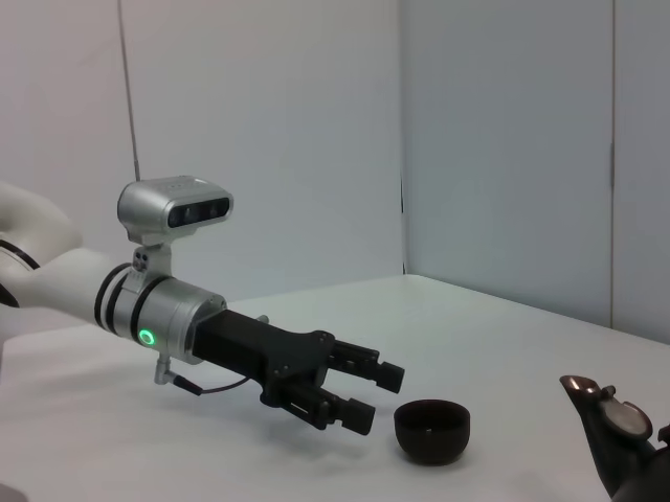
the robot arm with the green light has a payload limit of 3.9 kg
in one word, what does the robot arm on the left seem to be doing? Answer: reaching
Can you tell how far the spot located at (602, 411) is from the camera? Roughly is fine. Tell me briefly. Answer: Looks like 0.28 m.
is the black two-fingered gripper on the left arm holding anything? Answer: no, it's empty
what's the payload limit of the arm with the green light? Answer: 3.9 kg
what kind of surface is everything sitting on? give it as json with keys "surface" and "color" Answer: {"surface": "tabletop", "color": "white"}
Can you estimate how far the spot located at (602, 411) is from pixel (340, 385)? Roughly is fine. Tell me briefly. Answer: I'd say 0.32 m.
